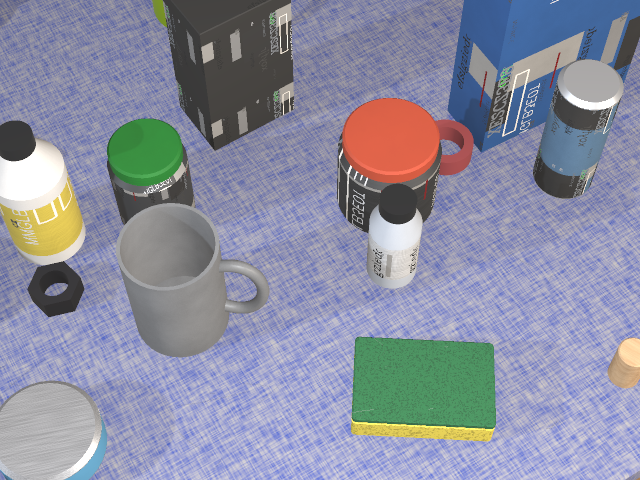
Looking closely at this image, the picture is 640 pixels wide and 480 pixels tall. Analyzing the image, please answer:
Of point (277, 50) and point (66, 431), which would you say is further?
point (277, 50)

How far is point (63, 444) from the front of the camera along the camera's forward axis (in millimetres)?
849

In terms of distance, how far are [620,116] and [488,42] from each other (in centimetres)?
19.7

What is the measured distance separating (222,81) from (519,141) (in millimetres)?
282

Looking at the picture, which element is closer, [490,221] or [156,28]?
[490,221]

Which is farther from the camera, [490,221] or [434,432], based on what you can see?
[490,221]

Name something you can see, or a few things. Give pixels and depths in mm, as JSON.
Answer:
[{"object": "sponge", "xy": [423, 389], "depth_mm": 876}, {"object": "can", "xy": [577, 127], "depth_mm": 920}]

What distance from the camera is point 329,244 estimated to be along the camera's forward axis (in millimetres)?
985

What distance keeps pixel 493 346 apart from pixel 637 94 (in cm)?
32.9

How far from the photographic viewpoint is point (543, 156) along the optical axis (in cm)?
98.0

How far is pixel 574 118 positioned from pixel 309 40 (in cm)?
30.9

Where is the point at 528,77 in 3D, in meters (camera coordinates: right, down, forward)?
(0.180, -0.140, 0.975)

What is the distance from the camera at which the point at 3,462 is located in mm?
841

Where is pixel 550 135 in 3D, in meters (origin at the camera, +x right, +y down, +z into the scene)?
(0.194, -0.088, 0.953)

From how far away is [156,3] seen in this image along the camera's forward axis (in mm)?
1102

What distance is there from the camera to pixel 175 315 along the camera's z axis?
0.866 meters

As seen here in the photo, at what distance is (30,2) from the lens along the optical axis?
44.82 inches

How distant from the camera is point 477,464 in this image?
877 millimetres
